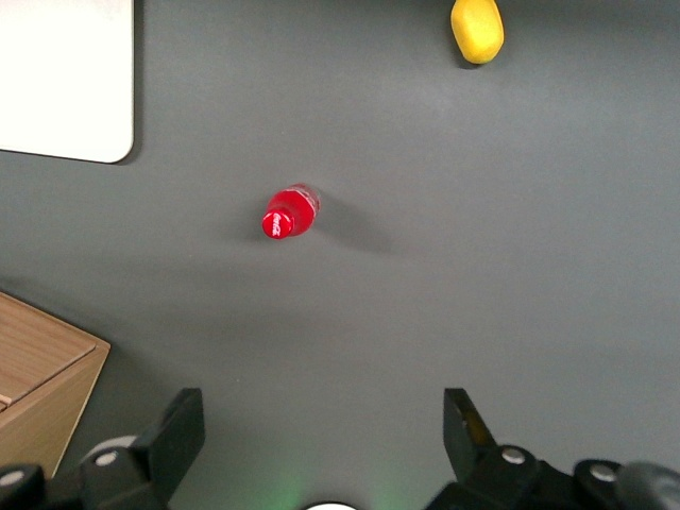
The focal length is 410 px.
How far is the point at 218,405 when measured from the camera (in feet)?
2.062

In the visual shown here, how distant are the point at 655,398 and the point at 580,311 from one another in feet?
0.641

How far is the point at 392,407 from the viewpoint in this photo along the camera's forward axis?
62.7 cm

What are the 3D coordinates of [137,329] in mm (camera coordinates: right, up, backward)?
(-307, -110, -601)

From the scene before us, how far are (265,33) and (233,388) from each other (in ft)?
1.635

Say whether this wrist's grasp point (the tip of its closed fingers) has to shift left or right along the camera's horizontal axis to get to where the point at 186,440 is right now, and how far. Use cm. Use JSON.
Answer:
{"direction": "left", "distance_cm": 4.1}

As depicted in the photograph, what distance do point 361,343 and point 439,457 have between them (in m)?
0.233

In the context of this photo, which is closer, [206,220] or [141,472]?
[141,472]

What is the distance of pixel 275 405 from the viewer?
62.8 centimetres

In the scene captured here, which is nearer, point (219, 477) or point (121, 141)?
point (121, 141)

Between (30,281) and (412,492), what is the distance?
66.9 centimetres

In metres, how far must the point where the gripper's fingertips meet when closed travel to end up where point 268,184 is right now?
0.433

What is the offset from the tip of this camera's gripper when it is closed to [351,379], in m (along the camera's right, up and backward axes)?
(0.019, -0.135, -0.462)

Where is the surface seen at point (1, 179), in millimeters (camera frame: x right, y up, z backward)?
(-467, 104, -551)

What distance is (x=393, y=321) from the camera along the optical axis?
59.5 cm

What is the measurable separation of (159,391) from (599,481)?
0.655 m

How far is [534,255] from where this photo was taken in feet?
1.875

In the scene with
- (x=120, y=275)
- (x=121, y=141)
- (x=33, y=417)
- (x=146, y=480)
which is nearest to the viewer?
(x=146, y=480)

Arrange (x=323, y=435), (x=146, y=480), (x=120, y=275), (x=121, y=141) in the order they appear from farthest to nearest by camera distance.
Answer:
(x=323, y=435), (x=120, y=275), (x=121, y=141), (x=146, y=480)

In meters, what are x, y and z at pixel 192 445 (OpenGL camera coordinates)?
(-0.051, -0.063, -0.135)

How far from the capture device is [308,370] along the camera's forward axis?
614 millimetres

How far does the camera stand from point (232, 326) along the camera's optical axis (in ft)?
1.964

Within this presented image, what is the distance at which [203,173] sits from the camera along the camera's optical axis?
0.548 meters

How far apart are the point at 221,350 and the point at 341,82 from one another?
41.3 cm

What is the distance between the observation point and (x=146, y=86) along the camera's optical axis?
52.3cm

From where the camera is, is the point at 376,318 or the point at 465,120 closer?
the point at 465,120

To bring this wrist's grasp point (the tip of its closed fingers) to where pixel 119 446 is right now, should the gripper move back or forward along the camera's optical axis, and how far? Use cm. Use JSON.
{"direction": "back", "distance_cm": 4.8}
